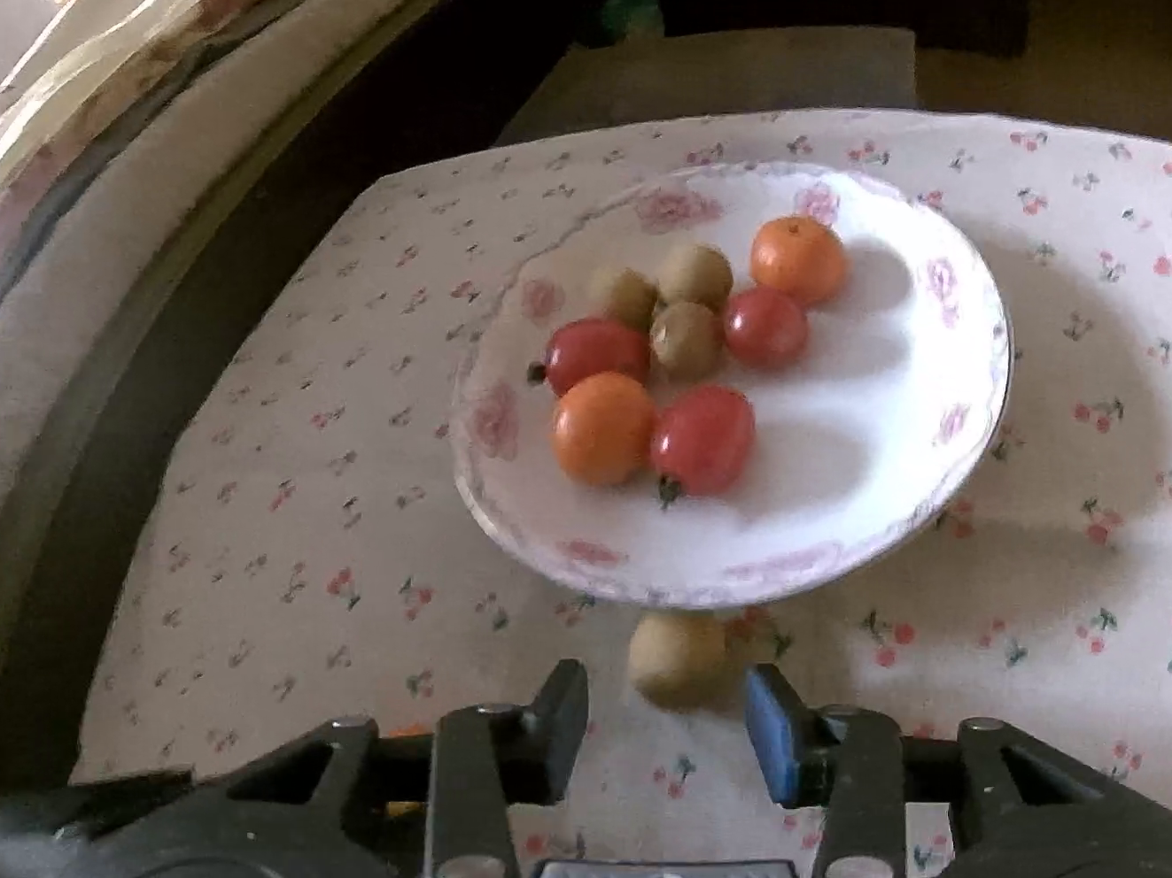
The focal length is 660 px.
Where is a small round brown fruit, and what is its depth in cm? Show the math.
Pixel: (685, 335)
Endpoints: (650, 341), (722, 341)
Size in pixels = 722 - 650 = 72 px
Physical size ≈ 2.4 cm
Distance = focal length * physical size / size in pixels = 660 * 2.4 / 72 = 22.0 cm
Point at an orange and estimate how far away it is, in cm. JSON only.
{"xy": [798, 255], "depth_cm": 20.9}
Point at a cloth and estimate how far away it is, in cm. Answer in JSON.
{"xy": [1143, 587], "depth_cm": 15.9}
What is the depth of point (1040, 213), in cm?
22.7
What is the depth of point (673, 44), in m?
0.40
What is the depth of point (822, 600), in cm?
18.8
